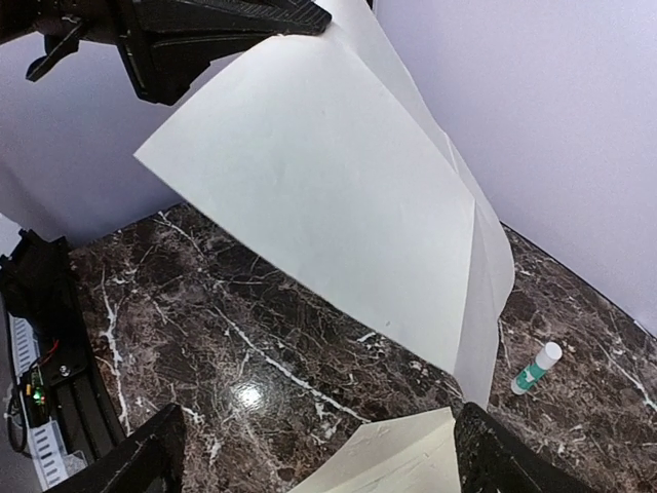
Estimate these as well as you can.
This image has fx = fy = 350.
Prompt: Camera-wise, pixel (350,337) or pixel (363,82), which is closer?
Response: Pixel (363,82)

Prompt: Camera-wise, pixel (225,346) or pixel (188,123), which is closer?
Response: Pixel (188,123)

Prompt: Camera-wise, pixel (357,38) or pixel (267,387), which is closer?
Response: Pixel (357,38)

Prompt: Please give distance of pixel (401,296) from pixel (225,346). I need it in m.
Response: Around 0.339 m

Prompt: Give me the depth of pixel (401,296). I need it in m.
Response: Around 0.127 m

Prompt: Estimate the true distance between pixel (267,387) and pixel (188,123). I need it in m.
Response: Around 0.343 m

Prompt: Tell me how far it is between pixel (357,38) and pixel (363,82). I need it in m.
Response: Around 0.028 m

